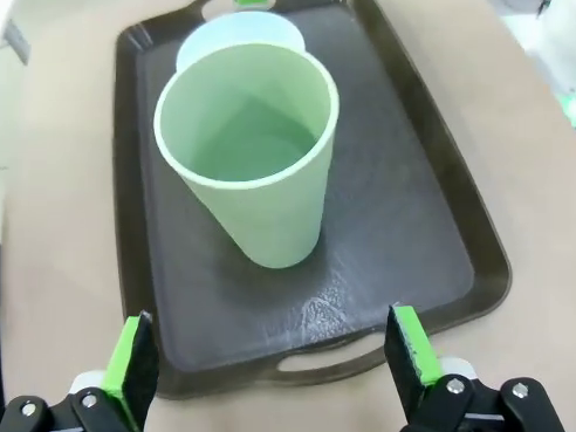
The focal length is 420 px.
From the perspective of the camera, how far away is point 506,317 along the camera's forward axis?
0.985ft

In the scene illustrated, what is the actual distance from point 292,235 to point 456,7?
1.244 ft

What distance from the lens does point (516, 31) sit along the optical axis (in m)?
0.596

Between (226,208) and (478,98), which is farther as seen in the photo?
(478,98)

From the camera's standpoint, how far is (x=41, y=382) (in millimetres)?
302

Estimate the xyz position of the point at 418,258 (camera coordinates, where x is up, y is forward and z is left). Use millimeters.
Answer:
(-34, 322, -102)

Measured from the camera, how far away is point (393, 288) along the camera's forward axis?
1.029 ft

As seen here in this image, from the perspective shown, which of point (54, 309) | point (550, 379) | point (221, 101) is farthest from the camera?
point (54, 309)

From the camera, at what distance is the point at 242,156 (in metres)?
0.289

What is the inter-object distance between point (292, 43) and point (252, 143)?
0.125 meters

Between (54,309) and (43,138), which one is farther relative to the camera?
(43,138)

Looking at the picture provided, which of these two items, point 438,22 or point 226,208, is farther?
point 438,22

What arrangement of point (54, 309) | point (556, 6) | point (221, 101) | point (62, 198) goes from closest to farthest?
point (221, 101) → point (54, 309) → point (62, 198) → point (556, 6)

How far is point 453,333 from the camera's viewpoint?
300mm

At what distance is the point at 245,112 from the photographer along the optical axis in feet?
0.836

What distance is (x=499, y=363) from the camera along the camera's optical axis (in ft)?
0.941

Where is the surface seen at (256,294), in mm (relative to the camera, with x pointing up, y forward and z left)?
(-60, 319, 24)

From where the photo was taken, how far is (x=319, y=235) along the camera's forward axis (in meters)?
0.335

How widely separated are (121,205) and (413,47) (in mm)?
333

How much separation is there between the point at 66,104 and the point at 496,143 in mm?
456

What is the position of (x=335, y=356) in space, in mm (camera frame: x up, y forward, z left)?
(-103, 299, -34)

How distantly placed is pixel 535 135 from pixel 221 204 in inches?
13.00

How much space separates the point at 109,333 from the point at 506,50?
0.491 m
